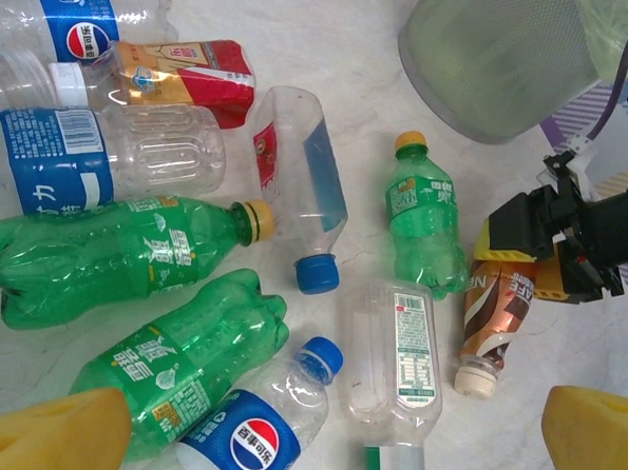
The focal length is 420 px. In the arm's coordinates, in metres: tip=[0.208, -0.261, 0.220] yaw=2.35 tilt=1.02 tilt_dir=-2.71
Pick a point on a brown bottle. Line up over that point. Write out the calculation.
Brown bottle: pixel (495, 328)
Spot straight below the gripper: (191, 442)
Error right in the picture ~ 0.241 m
Error up in the picture ~ 0.093 m
Picture right, in the arm's axes = (cos(yaw), sin(yaw)) = (cos(2.35), sin(2.35)) = (-0.703, 0.711)
Picture up, in the arm's axes = (-sin(yaw), cos(yaw)) = (-0.711, -0.703)
Move = error right * picture right + error up * picture up = 0.241 * (-0.703, 0.711) + 0.093 * (-0.711, -0.703) = (-0.236, 0.106) m
New position = tip + move = (0.208, -0.261) + (-0.236, 0.106) = (-0.028, -0.155) m
Distance to move = sqrt((-0.236)**2 + 0.106**2) = 0.259 m
Already lined up (within 0.02 m)? 0.259 >= 0.02, so no
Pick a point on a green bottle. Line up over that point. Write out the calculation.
Green bottle: pixel (424, 221)
Spot straight below the gripper: (191, 442)
Error right in the picture ~ 0.164 m
Error up in the picture ~ 0.171 m
Picture right, in the arm's axes = (cos(yaw), sin(yaw)) = (cos(2.35), sin(2.35)) = (-0.703, 0.711)
Picture up, in the arm's axes = (-sin(yaw), cos(yaw)) = (-0.711, -0.703)
Move = error right * picture right + error up * picture up = 0.164 * (-0.703, 0.711) + 0.171 * (-0.711, -0.703) = (-0.237, -0.004) m
New position = tip + move = (0.208, -0.261) + (-0.237, -0.004) = (-0.029, -0.265) m
Distance to move = sqrt((-0.237)**2 + (-0.004)**2) = 0.237 m
Already lined up (within 0.02 m)? 0.237 >= 0.02, so no
